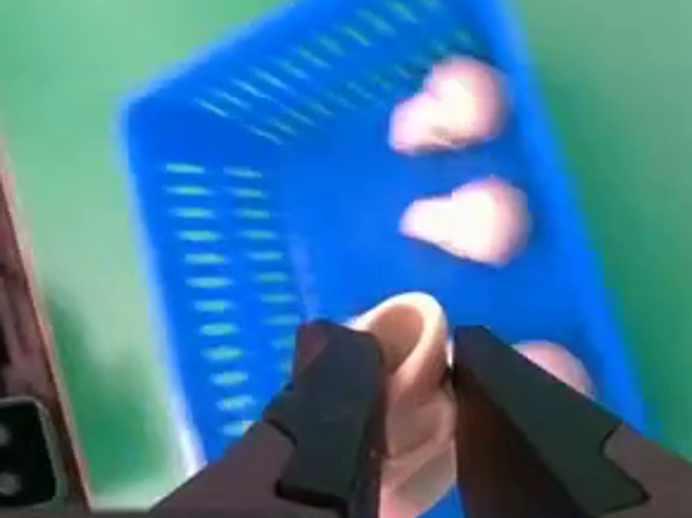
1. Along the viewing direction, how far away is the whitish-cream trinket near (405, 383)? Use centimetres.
approx. 9.7 centimetres
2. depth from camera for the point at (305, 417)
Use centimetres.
approx. 7.6 centimetres
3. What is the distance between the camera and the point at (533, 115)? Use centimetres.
approx. 15.8 centimetres
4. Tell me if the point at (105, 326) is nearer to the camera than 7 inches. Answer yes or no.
no
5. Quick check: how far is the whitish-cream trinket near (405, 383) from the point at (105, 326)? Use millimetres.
approx. 228 millimetres
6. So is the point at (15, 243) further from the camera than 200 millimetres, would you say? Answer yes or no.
yes
